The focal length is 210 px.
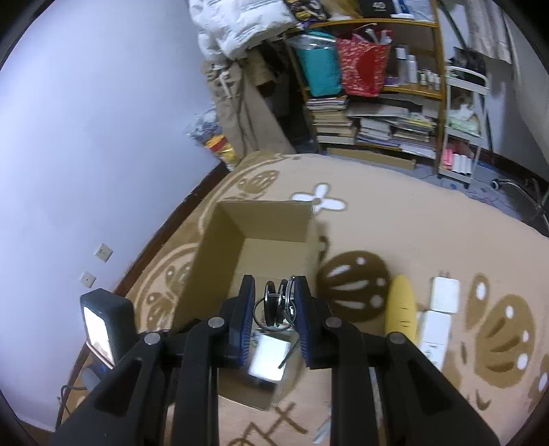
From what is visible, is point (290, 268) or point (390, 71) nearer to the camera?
point (290, 268)

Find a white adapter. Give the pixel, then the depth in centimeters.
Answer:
[444, 293], 20.7 centimeters

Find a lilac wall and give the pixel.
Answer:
[86,137]

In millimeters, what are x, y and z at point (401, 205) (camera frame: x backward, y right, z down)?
(-332, 231, -41)

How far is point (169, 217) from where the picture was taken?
3.916 feet

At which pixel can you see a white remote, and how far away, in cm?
(434, 335), 18.7 cm

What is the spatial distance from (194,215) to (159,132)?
773 mm

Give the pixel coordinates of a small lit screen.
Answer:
[98,331]

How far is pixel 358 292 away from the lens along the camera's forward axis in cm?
27.6

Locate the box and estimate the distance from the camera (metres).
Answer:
(220, 240), 0.309 metres

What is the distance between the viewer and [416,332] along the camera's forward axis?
0.20 metres

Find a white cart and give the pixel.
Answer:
(463, 120)

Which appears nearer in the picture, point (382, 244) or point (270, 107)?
point (382, 244)

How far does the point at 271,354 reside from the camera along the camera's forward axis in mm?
235

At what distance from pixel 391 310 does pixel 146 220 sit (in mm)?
1243

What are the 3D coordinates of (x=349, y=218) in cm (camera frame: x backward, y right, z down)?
(-35.3, 13.3, -1.7)

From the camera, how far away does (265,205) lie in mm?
284

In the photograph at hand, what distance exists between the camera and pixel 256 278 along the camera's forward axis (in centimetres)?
33.6

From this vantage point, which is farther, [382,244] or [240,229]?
[240,229]

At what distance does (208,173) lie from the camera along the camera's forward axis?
1300mm

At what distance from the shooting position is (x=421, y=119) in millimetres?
698

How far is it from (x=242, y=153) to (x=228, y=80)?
42.8 cm

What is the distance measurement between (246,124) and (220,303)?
0.98 meters
